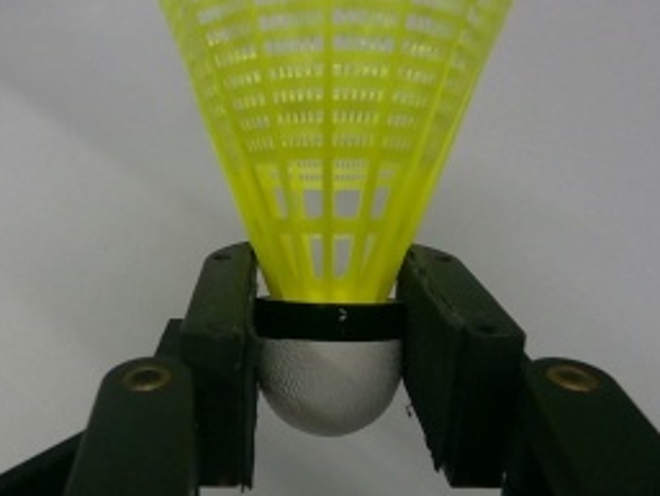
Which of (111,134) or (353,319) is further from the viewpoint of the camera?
(111,134)

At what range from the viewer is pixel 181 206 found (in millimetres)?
176

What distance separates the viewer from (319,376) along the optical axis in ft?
0.278

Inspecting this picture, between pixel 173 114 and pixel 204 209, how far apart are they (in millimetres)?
38

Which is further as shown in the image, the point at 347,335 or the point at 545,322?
the point at 545,322

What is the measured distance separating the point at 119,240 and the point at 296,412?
10.5 cm

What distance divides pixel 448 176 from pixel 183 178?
0.288 feet

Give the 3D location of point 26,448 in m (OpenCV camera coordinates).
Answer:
(-0.082, 0.054, 0.143)

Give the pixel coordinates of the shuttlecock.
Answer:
[337, 142]

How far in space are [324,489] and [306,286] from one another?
3.49 inches

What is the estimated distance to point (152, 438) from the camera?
5.7cm

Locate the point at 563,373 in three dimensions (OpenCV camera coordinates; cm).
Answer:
(3.0, 1.6, 7.5)

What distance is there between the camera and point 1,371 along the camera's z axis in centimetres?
14.9

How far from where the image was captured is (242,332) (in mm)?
72

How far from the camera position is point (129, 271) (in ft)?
0.543

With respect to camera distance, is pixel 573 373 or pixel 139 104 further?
pixel 139 104

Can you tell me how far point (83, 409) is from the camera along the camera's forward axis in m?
0.149

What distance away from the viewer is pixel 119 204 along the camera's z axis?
0.173m
